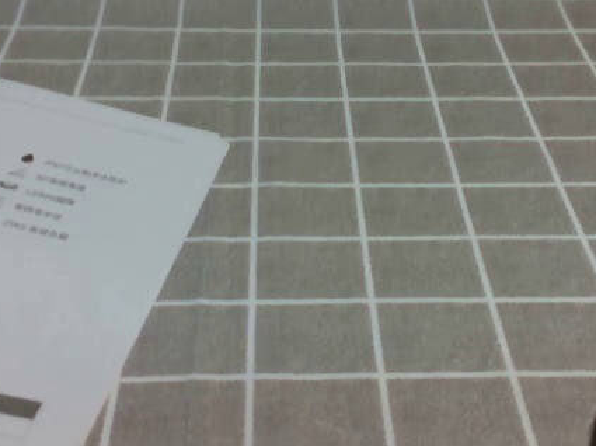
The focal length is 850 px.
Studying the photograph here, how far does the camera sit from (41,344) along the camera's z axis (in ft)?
1.017

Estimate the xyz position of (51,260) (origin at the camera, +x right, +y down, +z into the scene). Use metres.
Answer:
(-0.099, 0.015, 0.344)

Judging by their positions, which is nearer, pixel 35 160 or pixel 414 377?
pixel 414 377

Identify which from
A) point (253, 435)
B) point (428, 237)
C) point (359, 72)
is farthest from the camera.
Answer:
point (359, 72)

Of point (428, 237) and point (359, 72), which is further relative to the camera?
point (359, 72)

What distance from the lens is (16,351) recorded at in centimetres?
30.7

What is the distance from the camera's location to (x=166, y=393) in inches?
11.66

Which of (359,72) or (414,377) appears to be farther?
(359,72)

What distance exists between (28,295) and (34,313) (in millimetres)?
10

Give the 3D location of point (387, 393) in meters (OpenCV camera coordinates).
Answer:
(0.032, 0.060, 0.298)

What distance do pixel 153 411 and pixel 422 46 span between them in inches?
11.59

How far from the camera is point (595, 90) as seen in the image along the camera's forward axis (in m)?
0.466

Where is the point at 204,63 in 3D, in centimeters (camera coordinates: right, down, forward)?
(-5.2, -8.9, 47.7)

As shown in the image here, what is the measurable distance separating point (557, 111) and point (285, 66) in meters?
0.149

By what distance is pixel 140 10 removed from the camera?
1.716 ft

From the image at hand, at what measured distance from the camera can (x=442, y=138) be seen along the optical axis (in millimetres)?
427

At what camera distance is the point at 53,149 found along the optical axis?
1.316 feet

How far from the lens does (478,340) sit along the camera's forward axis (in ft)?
1.050

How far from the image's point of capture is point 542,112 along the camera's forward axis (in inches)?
17.60

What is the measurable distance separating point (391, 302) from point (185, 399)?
9.1cm

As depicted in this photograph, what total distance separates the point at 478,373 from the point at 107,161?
0.646 feet

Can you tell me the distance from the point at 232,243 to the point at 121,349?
0.233 feet

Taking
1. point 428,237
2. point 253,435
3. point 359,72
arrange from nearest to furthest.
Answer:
1. point 253,435
2. point 428,237
3. point 359,72
